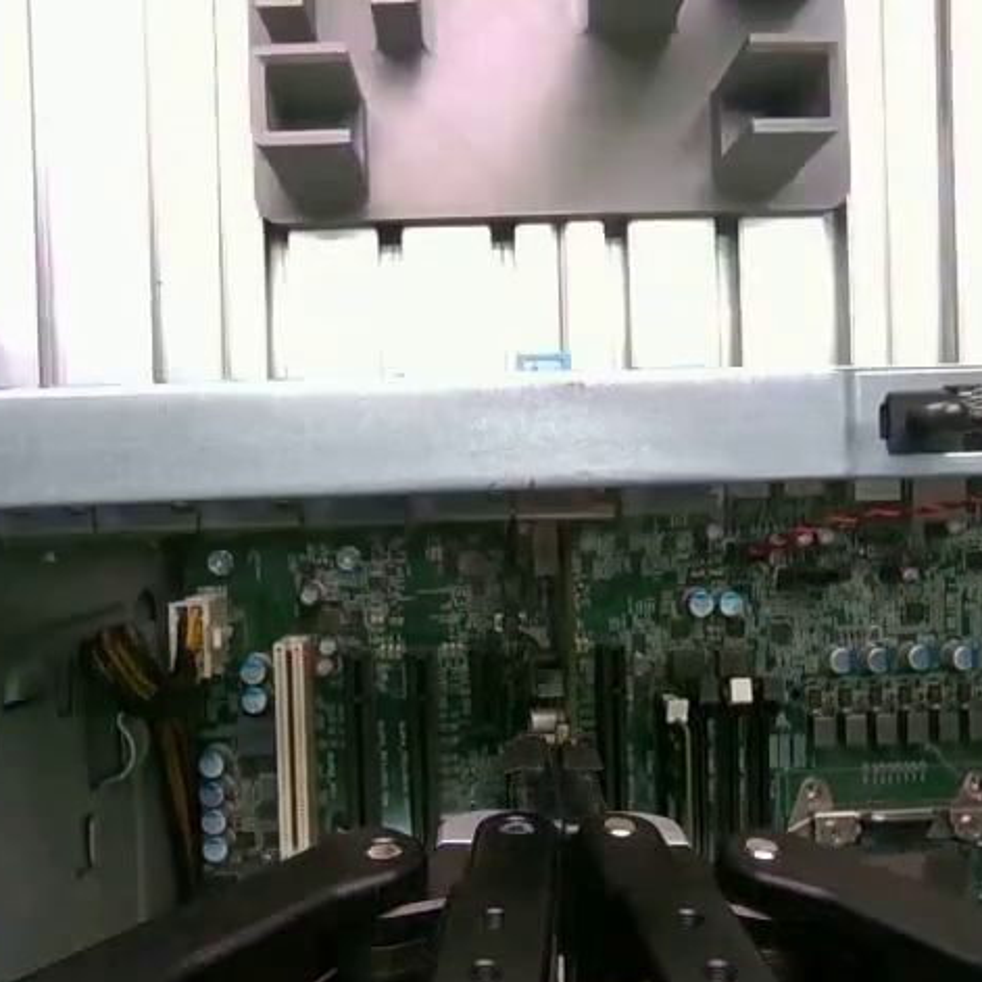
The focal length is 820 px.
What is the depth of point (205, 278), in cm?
28.6
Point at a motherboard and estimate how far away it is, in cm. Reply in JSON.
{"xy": [826, 661], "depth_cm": 26.9}
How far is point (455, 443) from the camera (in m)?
0.12
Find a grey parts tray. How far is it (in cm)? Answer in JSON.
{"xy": [401, 109], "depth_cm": 28.4}
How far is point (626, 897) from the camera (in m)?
0.09
